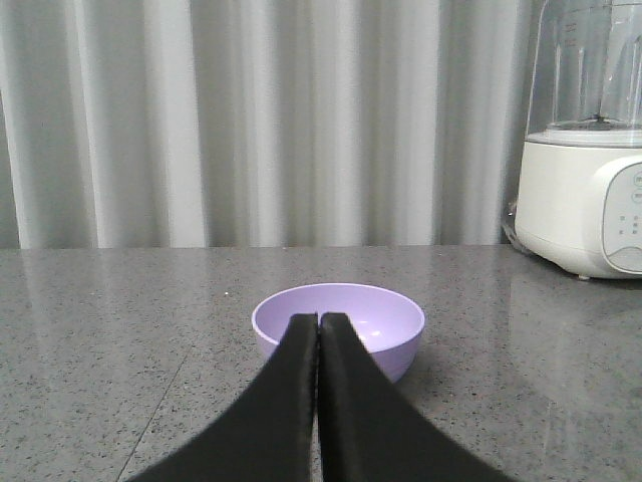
<question>The point at (115, 76) and the point at (582, 42): which is further from the camera?
A) the point at (582, 42)
B) the point at (115, 76)</question>
<answer>B</answer>
<question>The point at (618, 193) and the point at (60, 443): which is further from the camera?
A) the point at (618, 193)
B) the point at (60, 443)</question>
<answer>A</answer>
<question>The point at (25, 62) and the point at (610, 171): which is further from the camera?
A) the point at (610, 171)
B) the point at (25, 62)</question>
<answer>B</answer>
<question>What is the distance between the point at (60, 443) and the point at (618, 193), measured point to point?
A) 387 mm
B) 574 mm
C) 261 mm
D) 176 mm</question>
<answer>B</answer>
<question>I want to know how far the point at (243, 425) is from the camera.
A) 44 mm
B) 72 mm
C) 194 mm
D) 118 mm</question>
<answer>B</answer>
